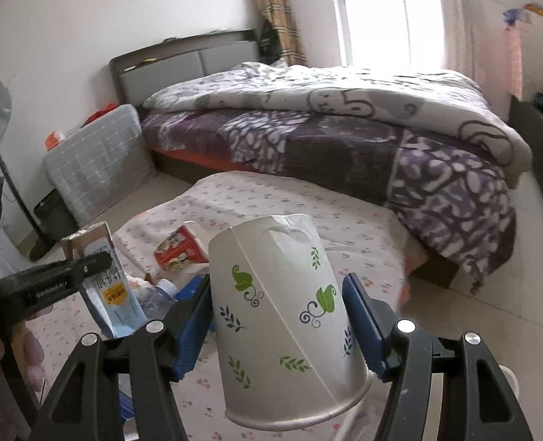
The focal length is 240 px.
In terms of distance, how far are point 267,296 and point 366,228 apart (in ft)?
1.135

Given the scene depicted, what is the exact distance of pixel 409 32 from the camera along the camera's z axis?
149.3cm

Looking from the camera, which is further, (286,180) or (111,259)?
(286,180)

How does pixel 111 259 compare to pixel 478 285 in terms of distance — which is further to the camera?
pixel 478 285

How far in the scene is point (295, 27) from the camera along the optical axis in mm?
2106

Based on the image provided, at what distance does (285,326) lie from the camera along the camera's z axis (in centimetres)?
8.0

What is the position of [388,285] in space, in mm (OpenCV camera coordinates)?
(161, 90, 299)

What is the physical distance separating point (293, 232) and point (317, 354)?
50 millimetres

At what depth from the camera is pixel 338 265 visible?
1.122ft

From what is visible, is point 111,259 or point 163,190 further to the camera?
point 163,190

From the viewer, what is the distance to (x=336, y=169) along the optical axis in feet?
1.653

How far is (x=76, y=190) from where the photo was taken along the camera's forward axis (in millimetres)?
1058

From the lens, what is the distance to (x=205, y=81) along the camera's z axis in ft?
5.246

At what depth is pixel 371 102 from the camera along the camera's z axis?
0.518m

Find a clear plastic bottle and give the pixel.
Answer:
(160,293)

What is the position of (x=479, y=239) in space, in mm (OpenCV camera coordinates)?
(382, 36, 322)

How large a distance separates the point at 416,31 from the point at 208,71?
198.6cm

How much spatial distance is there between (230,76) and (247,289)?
6.561 ft
